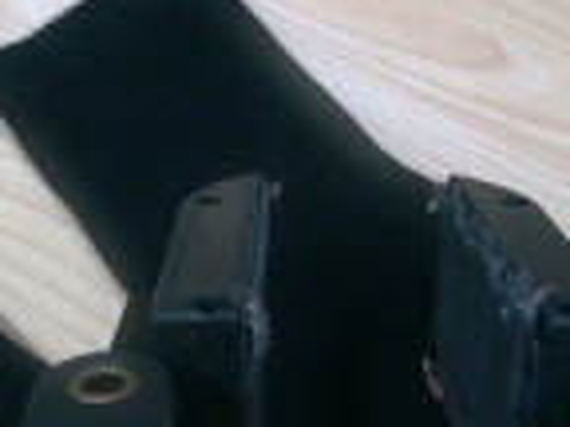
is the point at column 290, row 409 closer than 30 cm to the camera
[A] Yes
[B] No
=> [A] Yes
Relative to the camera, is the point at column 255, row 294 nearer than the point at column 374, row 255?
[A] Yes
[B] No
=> [A] Yes
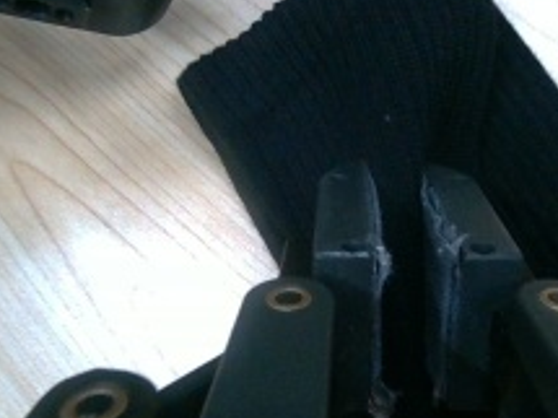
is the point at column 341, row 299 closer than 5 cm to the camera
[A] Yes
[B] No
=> [B] No
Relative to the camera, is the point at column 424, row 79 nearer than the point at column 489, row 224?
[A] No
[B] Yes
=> [A] No
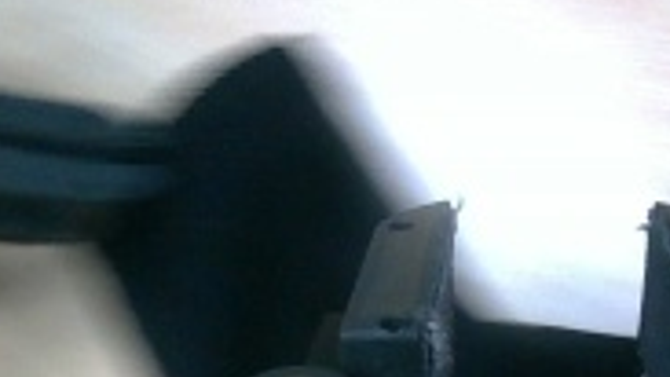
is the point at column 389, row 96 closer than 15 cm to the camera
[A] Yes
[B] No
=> [B] No
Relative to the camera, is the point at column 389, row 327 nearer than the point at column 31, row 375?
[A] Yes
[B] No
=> [A] Yes
